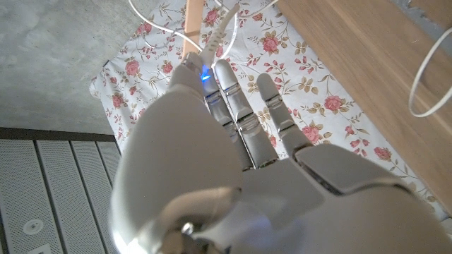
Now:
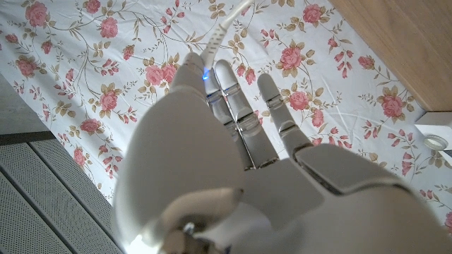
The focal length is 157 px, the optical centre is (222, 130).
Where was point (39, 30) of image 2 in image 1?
[130, 78]
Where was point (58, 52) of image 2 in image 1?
[139, 95]
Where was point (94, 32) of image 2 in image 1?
[164, 86]
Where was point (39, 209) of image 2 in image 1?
[89, 198]
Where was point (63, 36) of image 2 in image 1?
[144, 84]
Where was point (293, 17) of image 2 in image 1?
[315, 103]
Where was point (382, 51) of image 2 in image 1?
[398, 148]
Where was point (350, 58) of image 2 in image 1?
[366, 146]
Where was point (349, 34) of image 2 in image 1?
[367, 126]
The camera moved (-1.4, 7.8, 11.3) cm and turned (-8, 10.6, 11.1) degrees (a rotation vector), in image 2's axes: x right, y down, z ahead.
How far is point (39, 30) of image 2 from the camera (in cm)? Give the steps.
Same point in image 1: (130, 78)
Lens distortion: small, but non-square pixels can throw off triangulation
Estimated depth ≈ 52.7 cm
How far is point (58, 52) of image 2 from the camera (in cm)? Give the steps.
Same point in image 1: (139, 95)
Lens distortion: small, but non-square pixels can throw off triangulation
Estimated depth ≈ 51.1 cm
